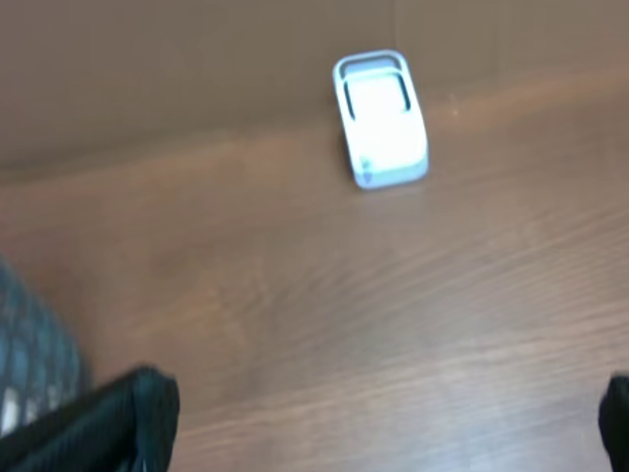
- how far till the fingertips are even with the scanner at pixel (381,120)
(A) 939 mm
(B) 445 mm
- (B) 445 mm
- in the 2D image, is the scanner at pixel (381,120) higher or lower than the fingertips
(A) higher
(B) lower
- (A) higher
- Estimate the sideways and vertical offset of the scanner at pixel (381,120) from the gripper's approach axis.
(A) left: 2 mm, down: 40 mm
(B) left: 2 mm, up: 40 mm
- (A) left: 2 mm, down: 40 mm
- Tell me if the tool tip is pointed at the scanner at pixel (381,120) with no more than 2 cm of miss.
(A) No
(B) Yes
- (A) No
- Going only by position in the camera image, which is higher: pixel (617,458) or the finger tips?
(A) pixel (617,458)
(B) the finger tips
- (B) the finger tips
